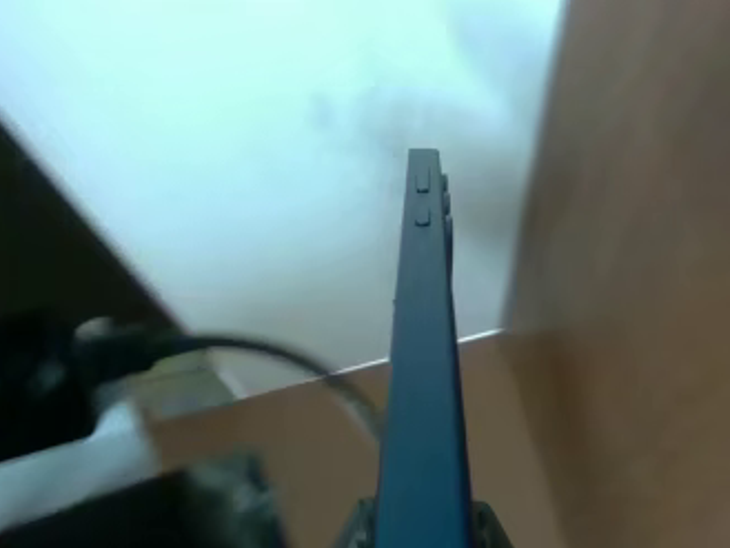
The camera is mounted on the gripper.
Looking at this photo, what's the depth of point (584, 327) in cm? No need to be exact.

57

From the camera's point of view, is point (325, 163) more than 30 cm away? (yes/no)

yes

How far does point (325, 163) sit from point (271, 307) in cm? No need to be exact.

27

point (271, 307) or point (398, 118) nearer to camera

point (398, 118)

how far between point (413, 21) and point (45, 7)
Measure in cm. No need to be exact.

22

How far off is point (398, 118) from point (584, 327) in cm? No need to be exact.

22

